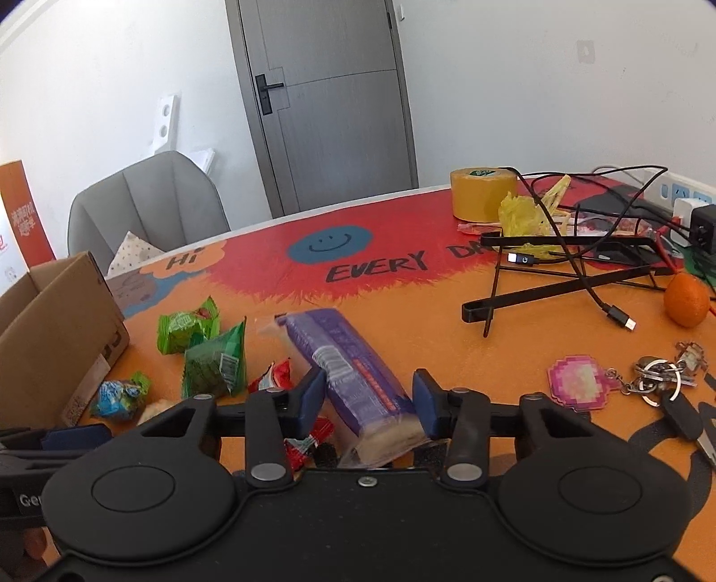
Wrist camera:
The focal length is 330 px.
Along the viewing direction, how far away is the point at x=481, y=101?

95.1 cm

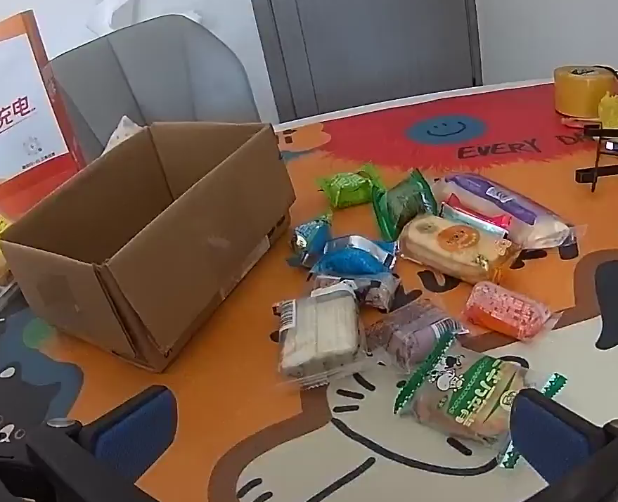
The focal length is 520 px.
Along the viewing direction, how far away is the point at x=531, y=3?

141.9 cm

